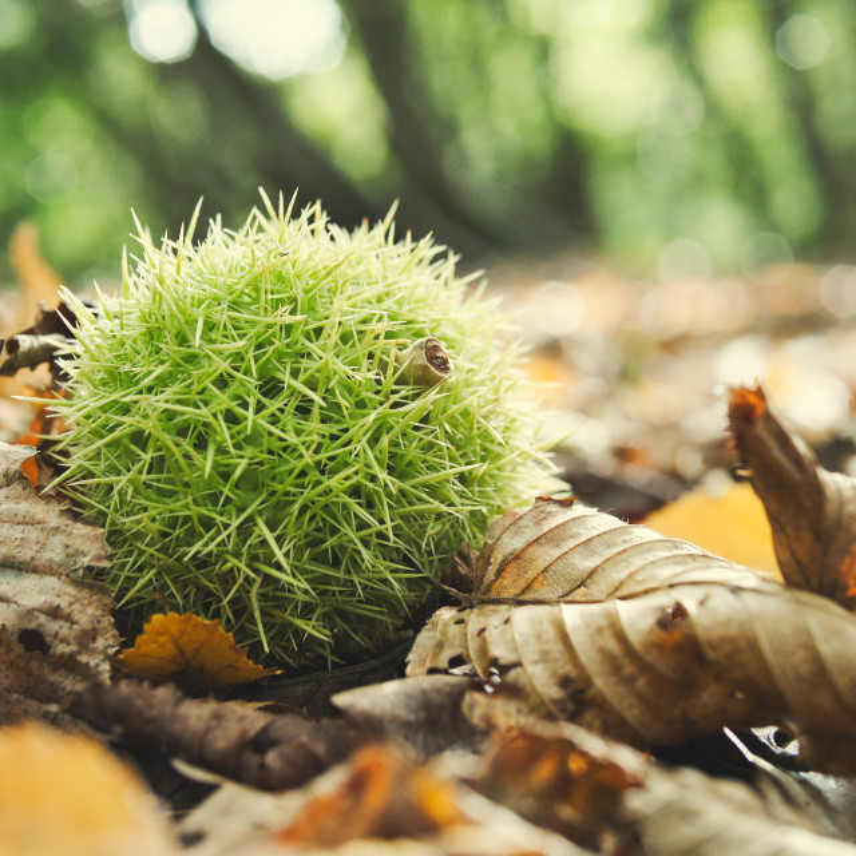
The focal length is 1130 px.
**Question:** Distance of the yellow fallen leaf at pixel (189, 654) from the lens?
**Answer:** 0.131 m.

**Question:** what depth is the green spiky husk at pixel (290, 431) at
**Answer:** 0.134 m.

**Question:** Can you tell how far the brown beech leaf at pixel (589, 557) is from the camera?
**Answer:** 0.136 m.

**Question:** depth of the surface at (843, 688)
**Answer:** 0.113 m.

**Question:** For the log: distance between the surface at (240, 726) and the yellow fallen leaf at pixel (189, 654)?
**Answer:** 0.015 m.

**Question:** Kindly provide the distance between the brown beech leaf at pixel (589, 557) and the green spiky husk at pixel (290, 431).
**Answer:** 0.039 m.

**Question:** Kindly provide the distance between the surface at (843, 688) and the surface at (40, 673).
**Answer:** 0.087 m.

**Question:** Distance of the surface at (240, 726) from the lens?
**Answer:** 0.120 m.

